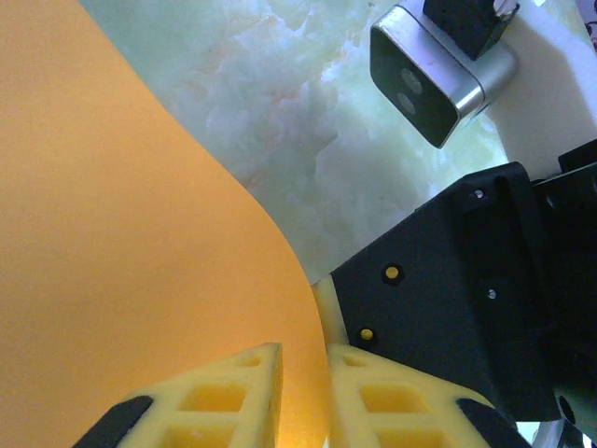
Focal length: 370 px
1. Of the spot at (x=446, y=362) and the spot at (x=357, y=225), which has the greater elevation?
The spot at (x=446, y=362).
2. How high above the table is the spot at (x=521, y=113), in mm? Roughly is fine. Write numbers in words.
Seventy-nine millimetres.
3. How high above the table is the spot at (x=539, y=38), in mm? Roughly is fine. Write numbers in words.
Ninety-one millimetres.
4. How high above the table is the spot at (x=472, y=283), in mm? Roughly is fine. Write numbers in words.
Seventy-five millimetres.
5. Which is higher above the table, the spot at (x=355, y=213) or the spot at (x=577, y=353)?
The spot at (x=577, y=353).
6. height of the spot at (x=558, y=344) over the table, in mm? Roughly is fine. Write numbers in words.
Eighty-five millimetres.
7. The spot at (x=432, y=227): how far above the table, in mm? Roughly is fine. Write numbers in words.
Seventy-two millimetres.
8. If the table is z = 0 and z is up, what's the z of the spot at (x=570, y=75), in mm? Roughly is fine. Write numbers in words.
Ninety-five millimetres.
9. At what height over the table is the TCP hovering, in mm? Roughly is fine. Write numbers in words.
Forty-five millimetres.
